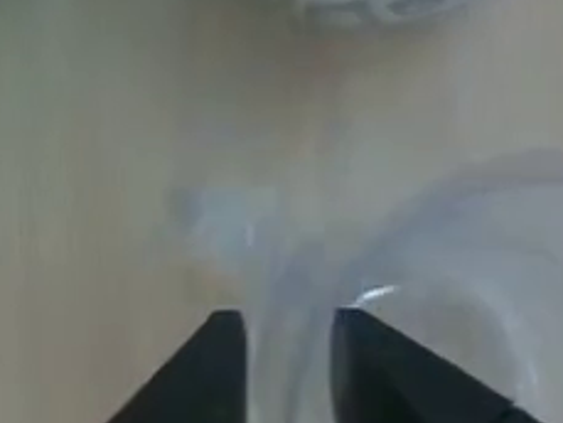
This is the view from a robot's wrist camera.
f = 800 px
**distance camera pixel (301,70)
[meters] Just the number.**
0.182

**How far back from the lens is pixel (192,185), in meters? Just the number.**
0.175

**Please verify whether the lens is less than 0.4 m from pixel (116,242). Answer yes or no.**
Yes.

